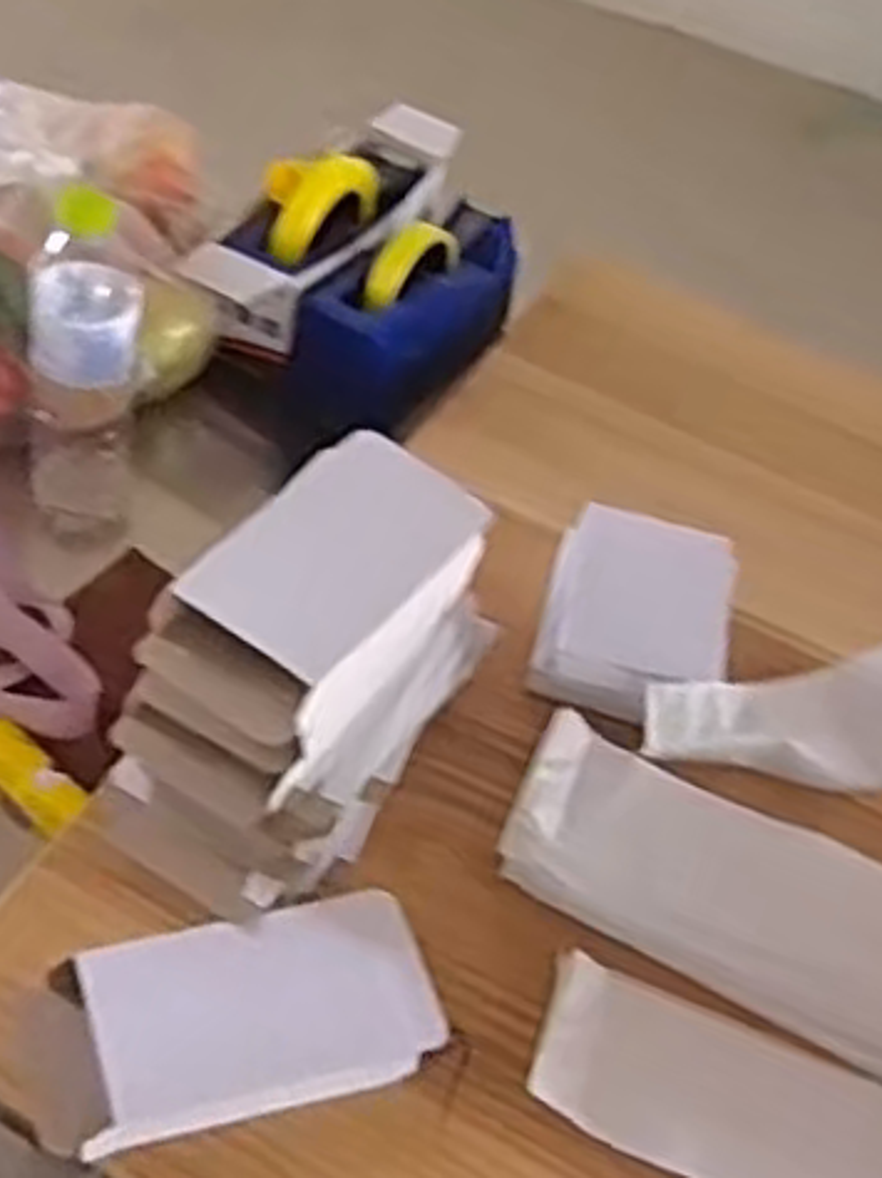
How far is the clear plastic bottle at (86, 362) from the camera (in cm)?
92.5
